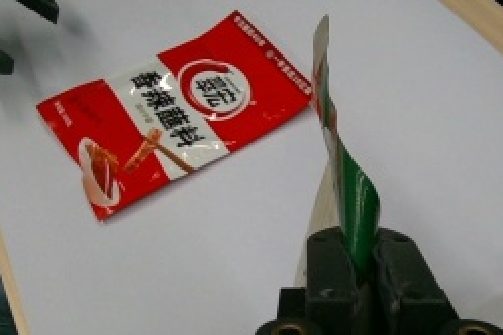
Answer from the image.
(1) Longest visible extent of the packet @ x=148, y=124? I need it in centimeters. Answer in a sentence.
Solution: It comes to about 22.1 cm.
